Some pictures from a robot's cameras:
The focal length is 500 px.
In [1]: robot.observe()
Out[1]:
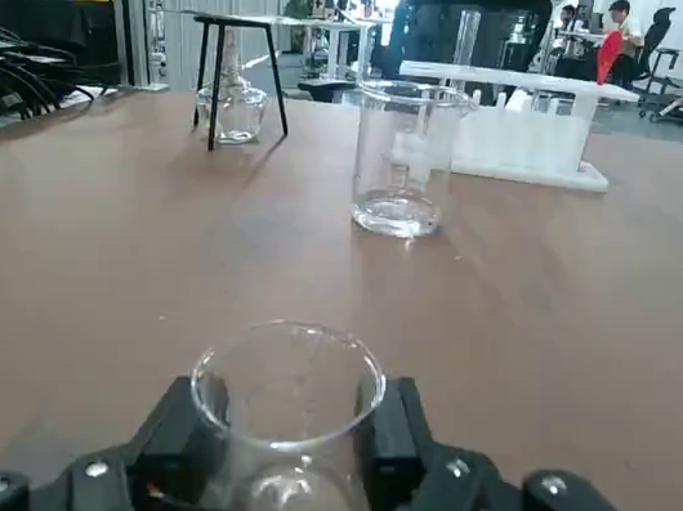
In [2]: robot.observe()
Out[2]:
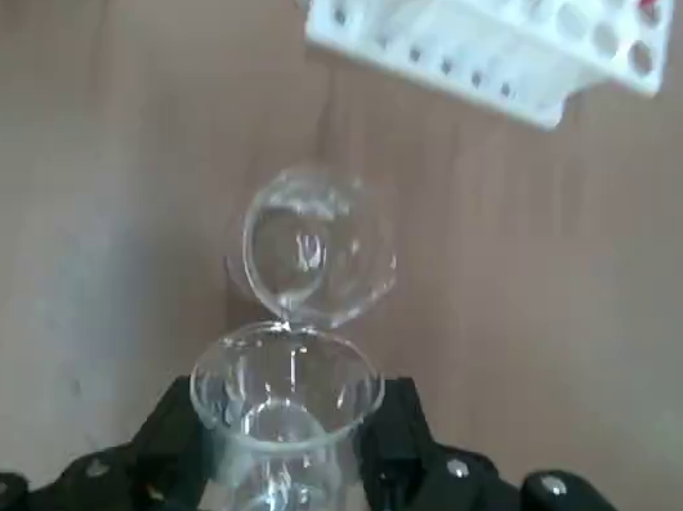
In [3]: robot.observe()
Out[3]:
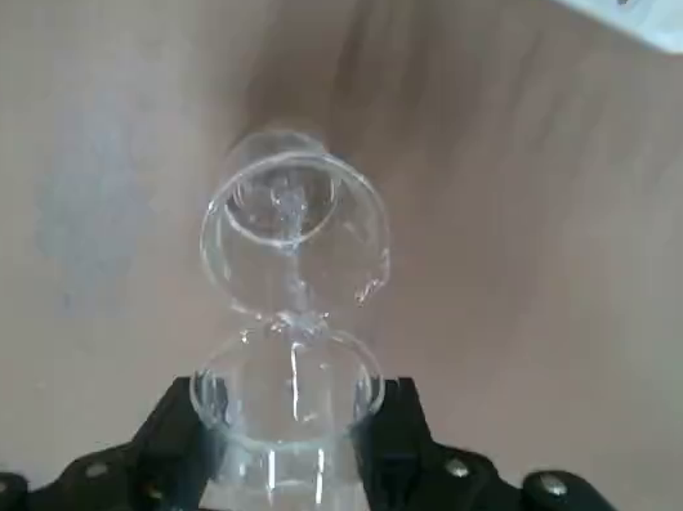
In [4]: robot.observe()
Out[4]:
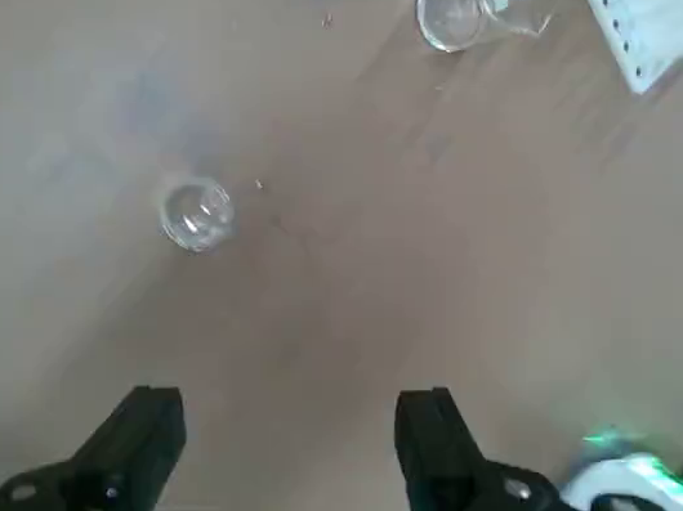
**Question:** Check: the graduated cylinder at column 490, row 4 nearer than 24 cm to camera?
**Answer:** nope

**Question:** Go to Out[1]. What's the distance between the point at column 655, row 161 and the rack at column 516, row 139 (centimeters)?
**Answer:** 25.1 cm

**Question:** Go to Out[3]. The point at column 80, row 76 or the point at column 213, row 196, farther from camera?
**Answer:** the point at column 213, row 196

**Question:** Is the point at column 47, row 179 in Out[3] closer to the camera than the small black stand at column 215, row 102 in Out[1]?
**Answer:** yep

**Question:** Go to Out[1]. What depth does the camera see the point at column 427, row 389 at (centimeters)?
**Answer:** 22.1 cm

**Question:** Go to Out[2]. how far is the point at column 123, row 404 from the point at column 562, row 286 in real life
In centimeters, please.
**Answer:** 34.2 cm

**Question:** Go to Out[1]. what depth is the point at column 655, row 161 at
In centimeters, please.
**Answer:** 64.0 cm

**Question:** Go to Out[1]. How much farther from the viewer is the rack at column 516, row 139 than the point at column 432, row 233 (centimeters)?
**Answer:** 14.5 cm

